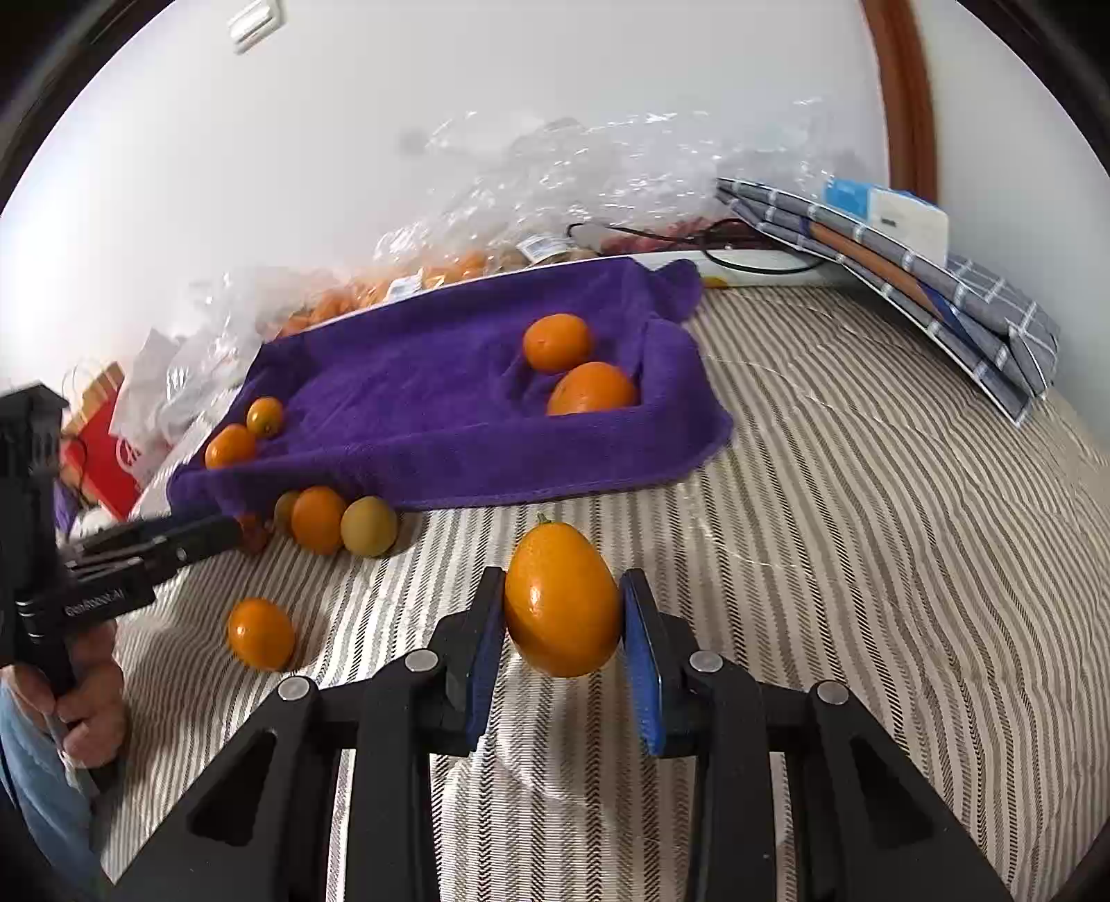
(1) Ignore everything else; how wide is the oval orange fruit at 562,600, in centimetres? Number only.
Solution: 3.0
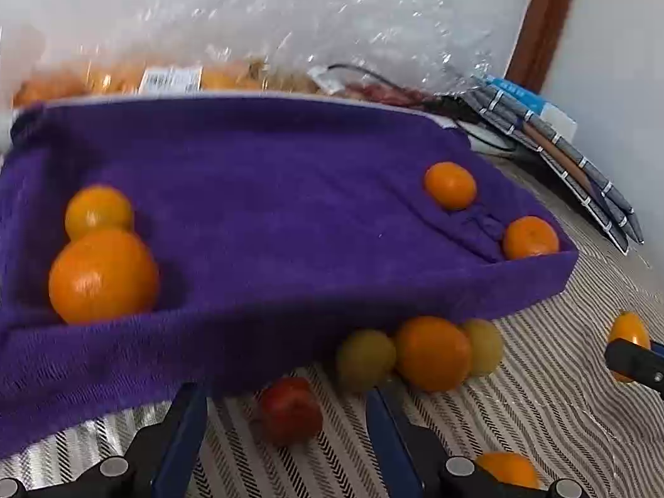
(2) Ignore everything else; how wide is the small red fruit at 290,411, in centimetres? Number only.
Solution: 2.3
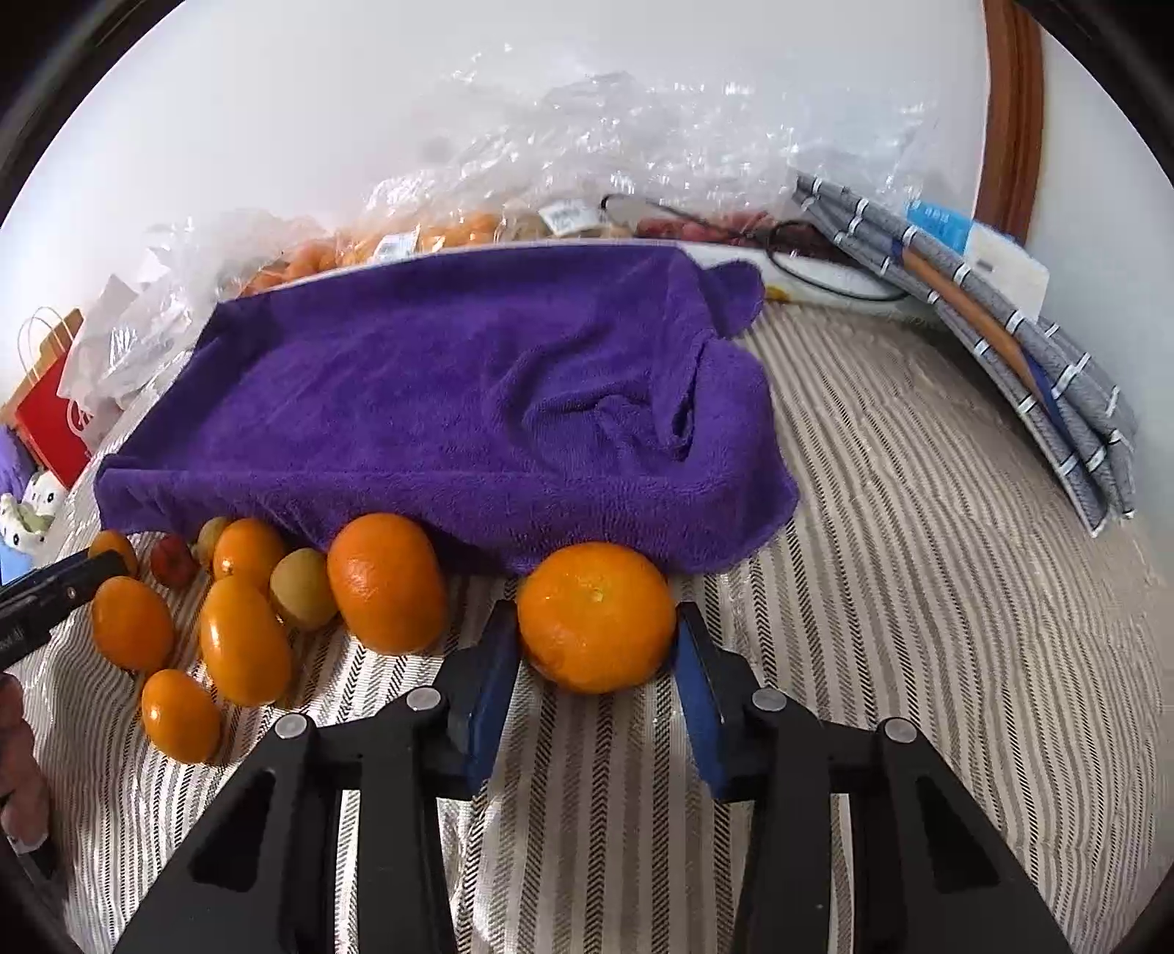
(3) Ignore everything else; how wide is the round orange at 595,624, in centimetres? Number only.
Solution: 3.9
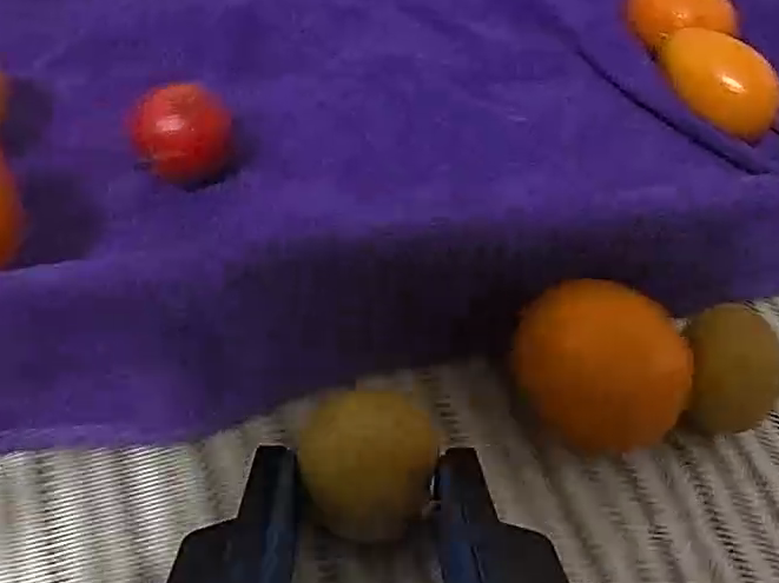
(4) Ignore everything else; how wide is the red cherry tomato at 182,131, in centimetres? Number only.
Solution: 2.2
